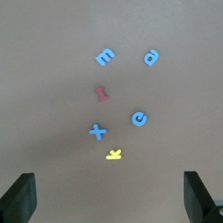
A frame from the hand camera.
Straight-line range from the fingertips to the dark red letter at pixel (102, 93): 39.6 centimeters.
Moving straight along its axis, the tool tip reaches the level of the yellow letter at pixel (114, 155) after 40.1 centimeters.
